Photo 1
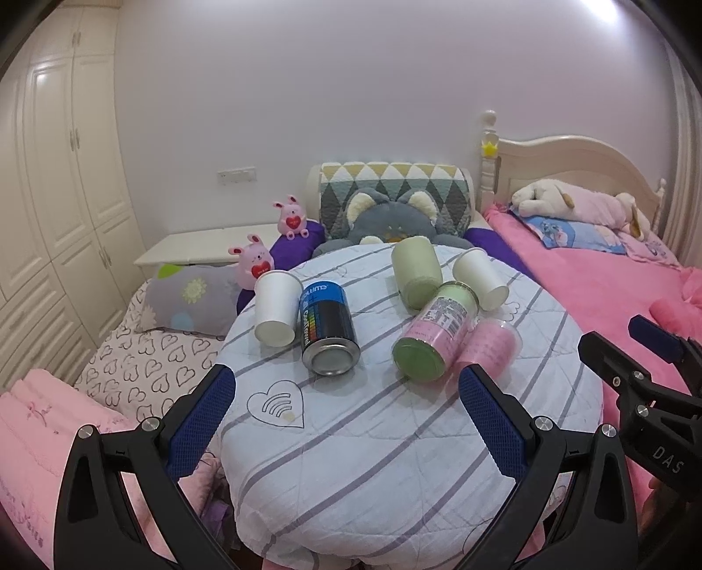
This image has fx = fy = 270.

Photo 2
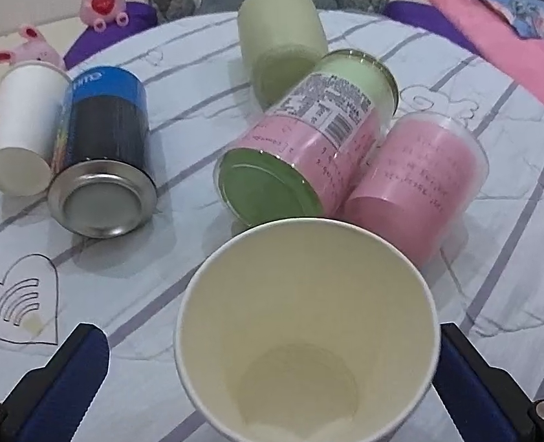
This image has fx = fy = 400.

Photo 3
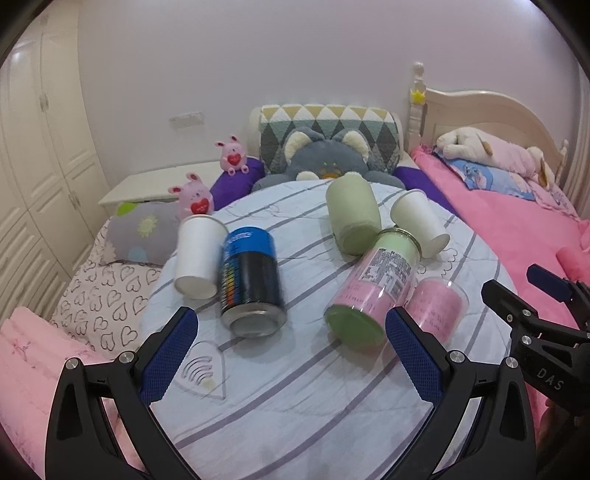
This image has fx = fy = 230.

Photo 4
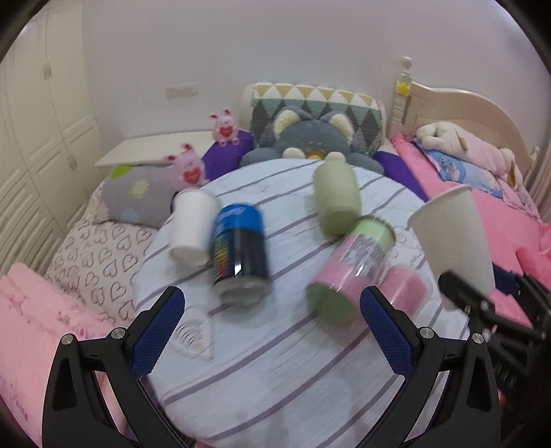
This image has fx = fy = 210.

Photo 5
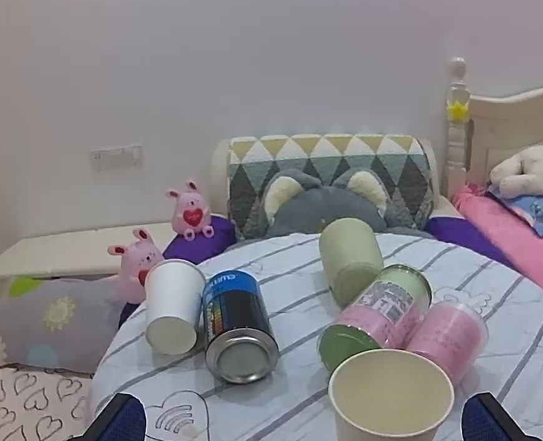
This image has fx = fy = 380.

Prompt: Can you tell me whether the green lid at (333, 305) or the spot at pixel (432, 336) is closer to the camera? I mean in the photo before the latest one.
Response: The spot at pixel (432, 336) sits closer.

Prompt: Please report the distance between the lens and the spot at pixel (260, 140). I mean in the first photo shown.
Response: Maybe 117.3 cm.

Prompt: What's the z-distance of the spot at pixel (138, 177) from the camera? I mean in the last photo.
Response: I'd estimate 147.6 cm.

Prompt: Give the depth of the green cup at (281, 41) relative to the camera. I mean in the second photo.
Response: About 27.8 cm.

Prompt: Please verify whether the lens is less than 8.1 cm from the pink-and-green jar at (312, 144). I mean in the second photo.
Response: nope

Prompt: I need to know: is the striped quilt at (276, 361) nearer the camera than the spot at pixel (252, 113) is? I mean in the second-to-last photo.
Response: yep

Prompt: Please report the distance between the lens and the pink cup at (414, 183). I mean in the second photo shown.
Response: The pink cup at (414, 183) sits about 18.6 cm away.

